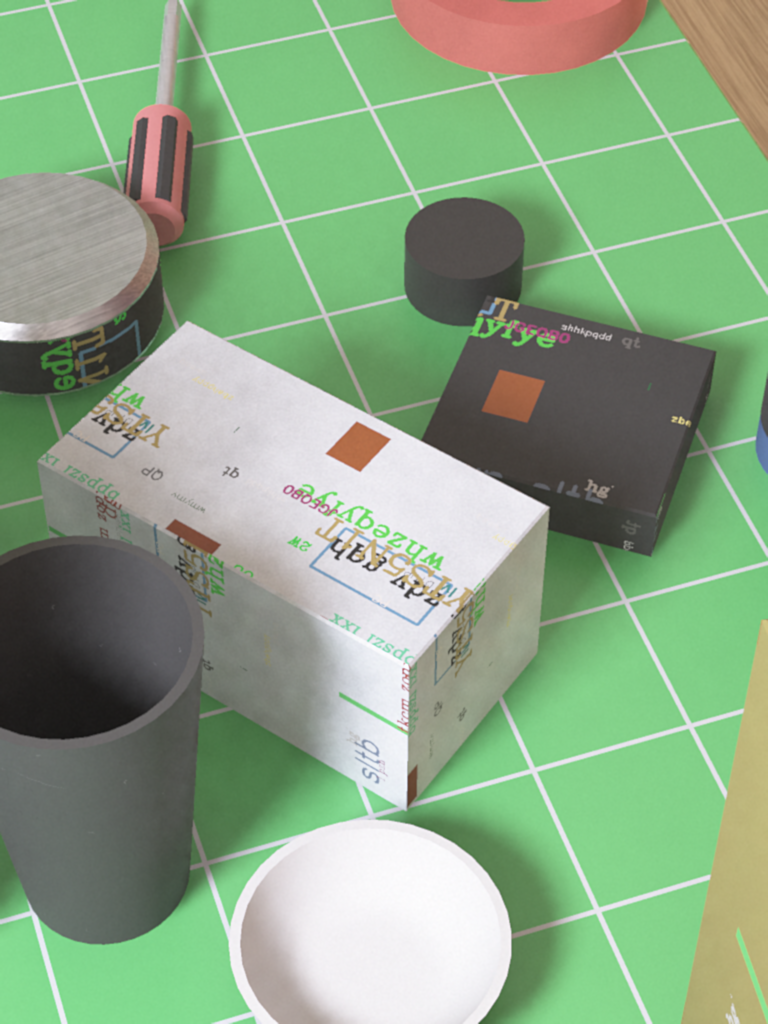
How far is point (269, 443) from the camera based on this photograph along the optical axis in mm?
710

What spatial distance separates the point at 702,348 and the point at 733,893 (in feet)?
0.92

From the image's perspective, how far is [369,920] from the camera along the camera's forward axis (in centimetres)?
68.2

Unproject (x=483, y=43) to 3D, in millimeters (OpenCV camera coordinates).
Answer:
(39, -184, 929)

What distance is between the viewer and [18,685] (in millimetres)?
658

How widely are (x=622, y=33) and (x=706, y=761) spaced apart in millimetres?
348

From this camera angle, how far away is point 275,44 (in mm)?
949

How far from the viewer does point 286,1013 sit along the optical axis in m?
0.66

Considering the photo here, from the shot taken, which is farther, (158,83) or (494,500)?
(158,83)

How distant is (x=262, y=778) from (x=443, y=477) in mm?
108

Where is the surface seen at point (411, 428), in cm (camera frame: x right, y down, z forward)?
(0.9, -2.9, 81.3)

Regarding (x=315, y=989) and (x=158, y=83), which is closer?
(x=315, y=989)

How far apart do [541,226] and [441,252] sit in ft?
0.20

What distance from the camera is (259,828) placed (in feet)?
2.32

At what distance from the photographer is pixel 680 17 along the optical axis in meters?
1.54

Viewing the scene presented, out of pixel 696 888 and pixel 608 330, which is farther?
pixel 608 330

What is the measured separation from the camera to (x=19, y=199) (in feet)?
2.75
